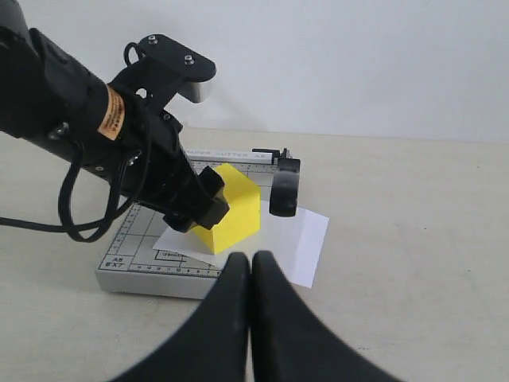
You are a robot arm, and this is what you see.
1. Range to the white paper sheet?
43.3 centimeters
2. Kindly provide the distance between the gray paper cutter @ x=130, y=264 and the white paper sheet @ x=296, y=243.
17.7 centimeters
